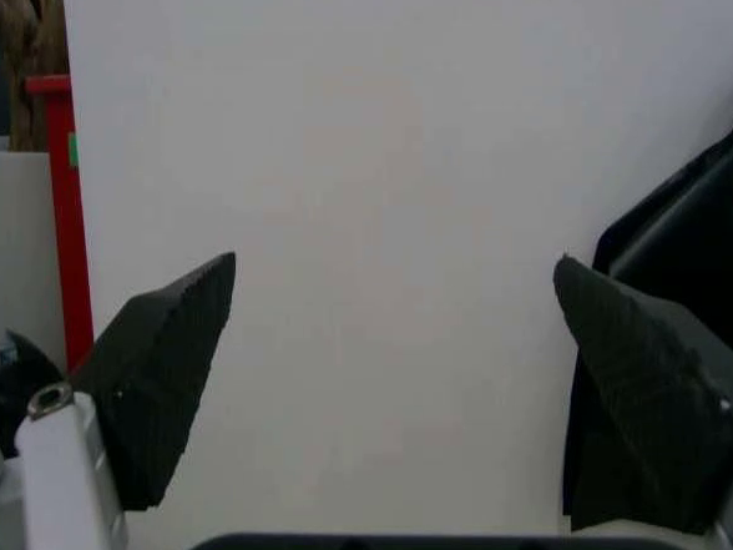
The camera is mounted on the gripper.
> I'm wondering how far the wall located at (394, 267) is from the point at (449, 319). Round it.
8 centimetres.
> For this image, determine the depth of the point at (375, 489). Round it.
52 centimetres.
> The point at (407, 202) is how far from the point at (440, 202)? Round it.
4 centimetres.
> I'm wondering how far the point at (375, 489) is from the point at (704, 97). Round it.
49 centimetres.
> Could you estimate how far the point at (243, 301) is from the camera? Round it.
49 centimetres.
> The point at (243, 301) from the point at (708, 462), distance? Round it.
46 centimetres.
